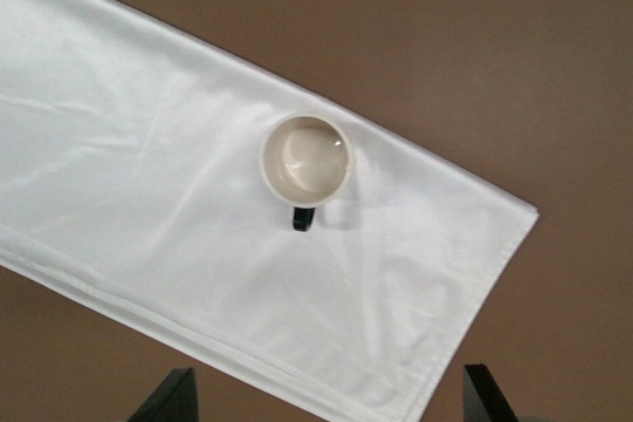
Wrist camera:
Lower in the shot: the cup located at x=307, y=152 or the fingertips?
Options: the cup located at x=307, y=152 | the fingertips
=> the fingertips
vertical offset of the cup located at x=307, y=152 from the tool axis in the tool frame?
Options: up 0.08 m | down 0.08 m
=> up 0.08 m
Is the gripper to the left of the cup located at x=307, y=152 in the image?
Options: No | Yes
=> No
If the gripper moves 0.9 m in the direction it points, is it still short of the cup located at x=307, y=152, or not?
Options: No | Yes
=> No
